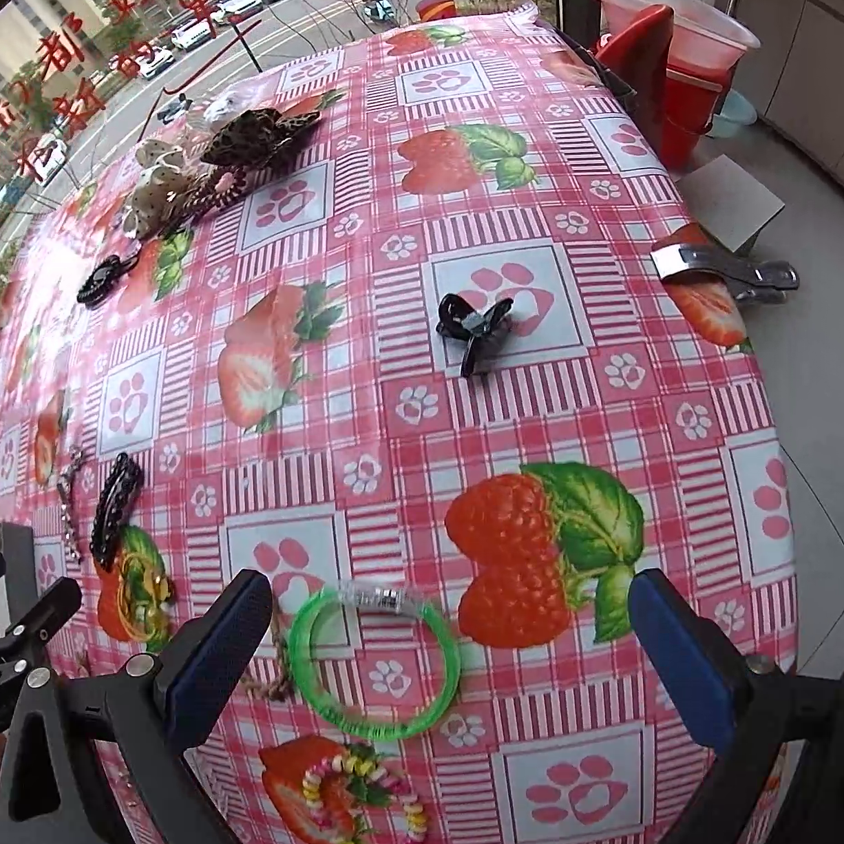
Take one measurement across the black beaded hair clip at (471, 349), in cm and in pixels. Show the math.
Physical size ≈ 3.0 cm
Opposite edges: (470, 375), (475, 309)
Apparent size = √((475 - 470)² + (375 - 309)²) = 66 px
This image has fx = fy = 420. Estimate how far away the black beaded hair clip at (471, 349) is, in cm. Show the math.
Depth = focal length · physical size / apparent size = 420 · 3.0 / 66 = 19.1 cm
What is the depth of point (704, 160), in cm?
79.5
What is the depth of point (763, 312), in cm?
71.2
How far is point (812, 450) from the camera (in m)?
0.643
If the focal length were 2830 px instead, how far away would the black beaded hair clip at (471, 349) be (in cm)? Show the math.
Depth = focal length · physical size / apparent size = 2830 · 3.0 / 66 = 128.6 cm
